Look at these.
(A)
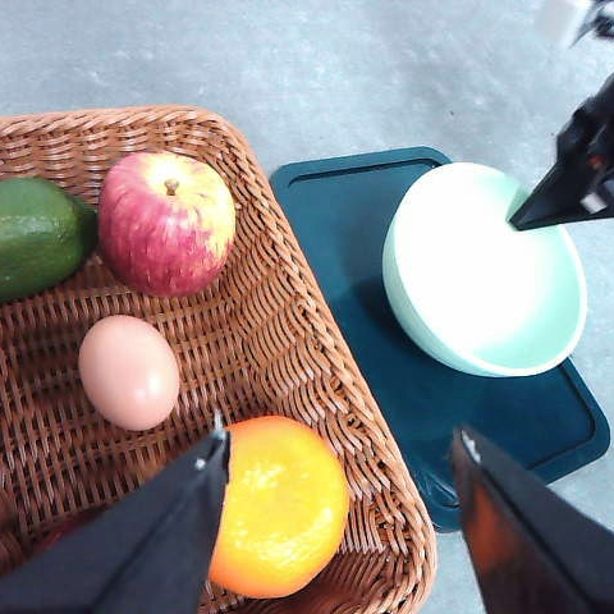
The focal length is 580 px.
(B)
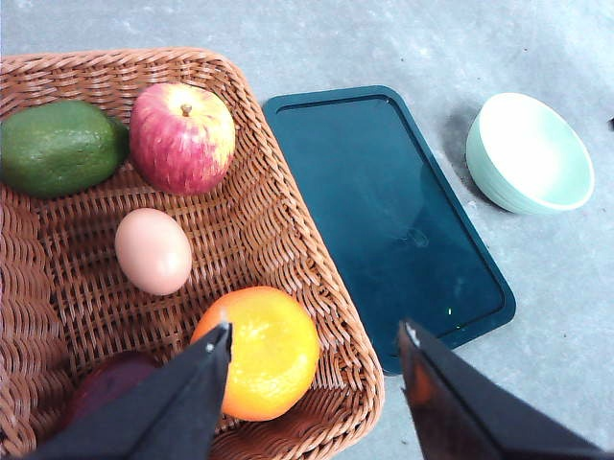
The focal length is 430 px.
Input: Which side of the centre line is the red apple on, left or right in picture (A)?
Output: left
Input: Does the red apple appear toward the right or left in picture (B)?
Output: left
